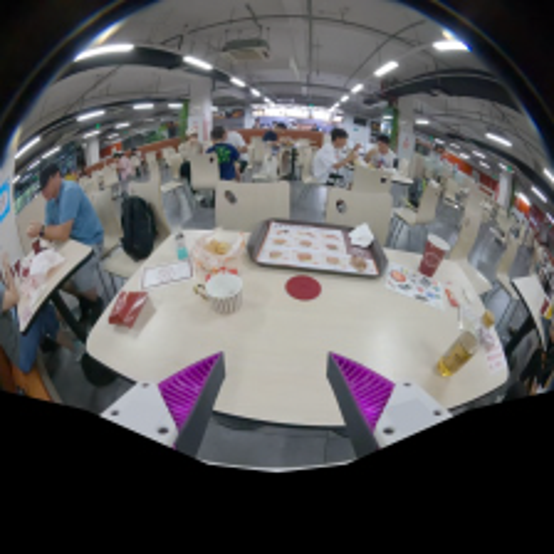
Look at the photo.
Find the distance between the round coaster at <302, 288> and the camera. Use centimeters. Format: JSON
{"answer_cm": 55}
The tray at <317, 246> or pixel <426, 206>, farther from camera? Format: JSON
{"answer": "pixel <426, 206>"}
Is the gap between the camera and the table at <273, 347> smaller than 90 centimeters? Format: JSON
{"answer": true}
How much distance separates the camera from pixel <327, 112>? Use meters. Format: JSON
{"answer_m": 5.50}
